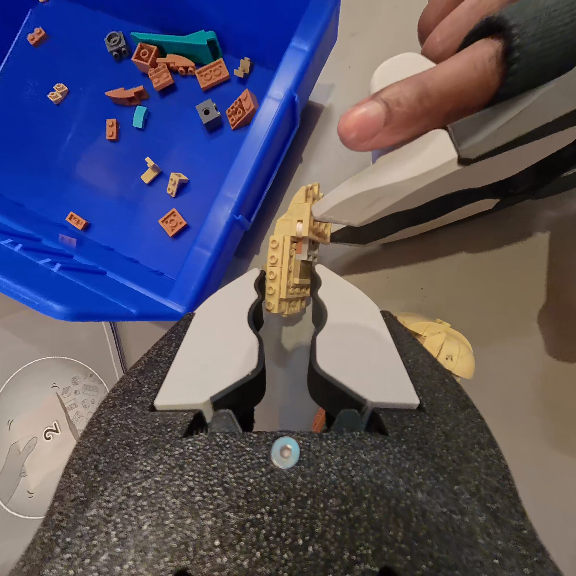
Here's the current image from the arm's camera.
- Looking at this photo, what's the depth of the spot at pixel (159, 498)?
- 43 millimeters
- Say whether the spot at pixel (503, 236) is located less than 400 millimeters from the camera that shot this. Reply YES or NO.
- YES
- What's the distance between the spot at pixel (305, 176) and the spot at pixel (97, 334)?
- 201 millimeters
- Is the spot at pixel (444, 374) further away from the camera than the spot at pixel (463, 239)? Reply YES or NO.
- NO
- depth of the spot at pixel (305, 176)
- 184 millimeters
- Between the spot at pixel (453, 403) and the spot at pixel (97, 334), which is at greater depth?
- the spot at pixel (97, 334)
